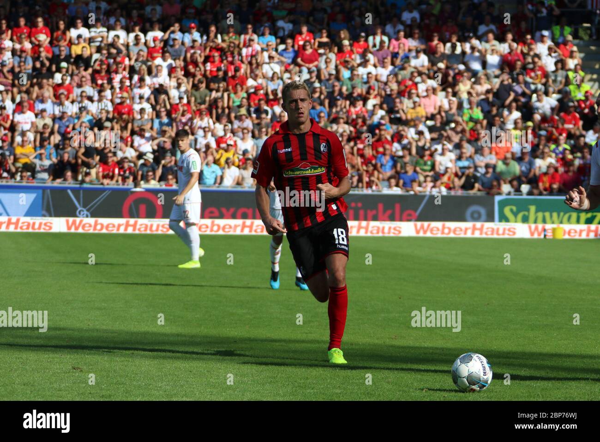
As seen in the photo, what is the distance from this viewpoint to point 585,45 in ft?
113

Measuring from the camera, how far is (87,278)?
14547mm

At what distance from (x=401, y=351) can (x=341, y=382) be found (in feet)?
5.90

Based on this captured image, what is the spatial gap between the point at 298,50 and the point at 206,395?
80.8 ft

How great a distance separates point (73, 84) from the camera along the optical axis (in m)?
27.7

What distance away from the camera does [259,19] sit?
31453 millimetres

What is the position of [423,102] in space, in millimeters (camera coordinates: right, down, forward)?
(4056, -3890, 29359)

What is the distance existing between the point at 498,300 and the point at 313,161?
5.81m

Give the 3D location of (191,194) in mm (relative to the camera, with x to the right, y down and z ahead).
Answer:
(-1988, -485, 16344)

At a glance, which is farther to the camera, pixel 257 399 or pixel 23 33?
pixel 23 33

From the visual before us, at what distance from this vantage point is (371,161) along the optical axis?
89.7 ft

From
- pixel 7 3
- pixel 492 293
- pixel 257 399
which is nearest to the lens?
pixel 257 399

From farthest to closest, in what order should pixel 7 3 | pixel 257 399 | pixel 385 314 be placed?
pixel 7 3, pixel 385 314, pixel 257 399

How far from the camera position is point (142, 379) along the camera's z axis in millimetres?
7047

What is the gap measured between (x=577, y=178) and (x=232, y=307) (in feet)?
60.7

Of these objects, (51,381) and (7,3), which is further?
(7,3)

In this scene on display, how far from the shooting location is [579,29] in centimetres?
3462

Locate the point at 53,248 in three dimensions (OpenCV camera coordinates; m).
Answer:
(-5.43, 0.62, 19.69)

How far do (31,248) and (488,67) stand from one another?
1802 cm

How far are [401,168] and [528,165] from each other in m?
4.04

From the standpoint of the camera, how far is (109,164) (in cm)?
2564

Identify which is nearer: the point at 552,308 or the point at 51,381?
the point at 51,381

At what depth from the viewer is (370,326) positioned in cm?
1040
